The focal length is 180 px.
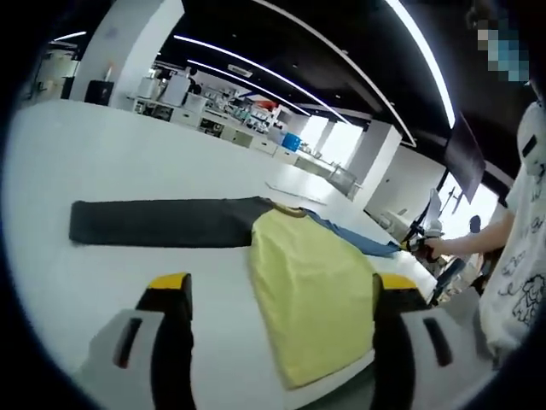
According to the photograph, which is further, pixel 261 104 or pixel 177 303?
pixel 261 104

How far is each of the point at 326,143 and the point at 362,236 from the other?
6409 mm

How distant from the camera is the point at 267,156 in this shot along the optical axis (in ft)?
3.918

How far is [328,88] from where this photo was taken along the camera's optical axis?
4314 mm

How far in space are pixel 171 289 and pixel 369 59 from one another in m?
3.634

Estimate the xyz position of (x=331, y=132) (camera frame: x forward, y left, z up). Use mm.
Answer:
(6277, -1912, 2538)

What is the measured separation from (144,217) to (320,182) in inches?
45.27

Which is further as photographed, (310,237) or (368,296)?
(310,237)

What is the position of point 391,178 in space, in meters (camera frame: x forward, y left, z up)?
(4.824, -3.437, 0.688)

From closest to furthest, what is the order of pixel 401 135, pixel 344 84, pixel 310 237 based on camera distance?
pixel 310 237 < pixel 344 84 < pixel 401 135

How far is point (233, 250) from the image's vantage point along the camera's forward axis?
27.3 centimetres

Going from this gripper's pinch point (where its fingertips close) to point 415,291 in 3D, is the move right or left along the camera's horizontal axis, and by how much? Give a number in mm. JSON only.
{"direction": "right", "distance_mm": 77}

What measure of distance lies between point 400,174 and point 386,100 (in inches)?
100.82

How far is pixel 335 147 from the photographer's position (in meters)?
6.082

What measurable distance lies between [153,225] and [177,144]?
1.625 feet

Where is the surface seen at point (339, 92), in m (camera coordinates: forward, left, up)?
(4.207, -1.661, 3.012)

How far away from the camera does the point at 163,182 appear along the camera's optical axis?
13.22 inches

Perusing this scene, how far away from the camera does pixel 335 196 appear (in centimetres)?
107.5

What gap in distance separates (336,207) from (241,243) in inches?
25.40

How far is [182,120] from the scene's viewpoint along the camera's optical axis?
191.9cm

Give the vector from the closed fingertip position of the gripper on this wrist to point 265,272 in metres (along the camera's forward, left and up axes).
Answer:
(0.131, 0.020, -0.057)

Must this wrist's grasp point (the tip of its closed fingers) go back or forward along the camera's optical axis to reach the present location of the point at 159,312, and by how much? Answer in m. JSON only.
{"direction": "back", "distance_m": 0.065}

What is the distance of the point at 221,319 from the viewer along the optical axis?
15.9 cm

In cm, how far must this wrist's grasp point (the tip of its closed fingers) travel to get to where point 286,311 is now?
12.7

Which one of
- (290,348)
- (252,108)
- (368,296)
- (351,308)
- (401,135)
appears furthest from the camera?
(252,108)

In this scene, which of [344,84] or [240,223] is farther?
[344,84]

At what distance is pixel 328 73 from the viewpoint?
3462 mm
